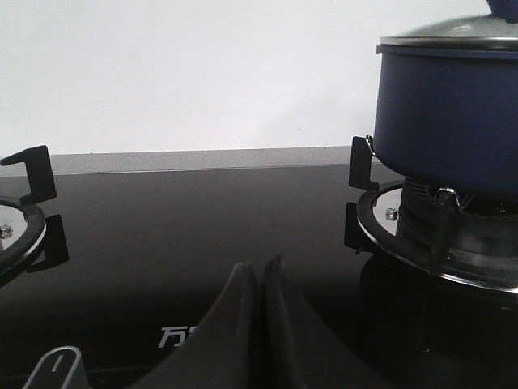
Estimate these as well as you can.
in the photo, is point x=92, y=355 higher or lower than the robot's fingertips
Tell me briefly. In the photo, point x=92, y=355 appears lower than the robot's fingertips.
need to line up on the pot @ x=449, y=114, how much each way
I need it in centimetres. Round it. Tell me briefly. Approximately 11 cm to the right and 2 cm up.
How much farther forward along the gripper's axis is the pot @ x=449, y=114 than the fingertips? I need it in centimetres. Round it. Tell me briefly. Roughly 13 cm.
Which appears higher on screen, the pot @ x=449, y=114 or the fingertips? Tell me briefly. The pot @ x=449, y=114 is higher in the camera image.
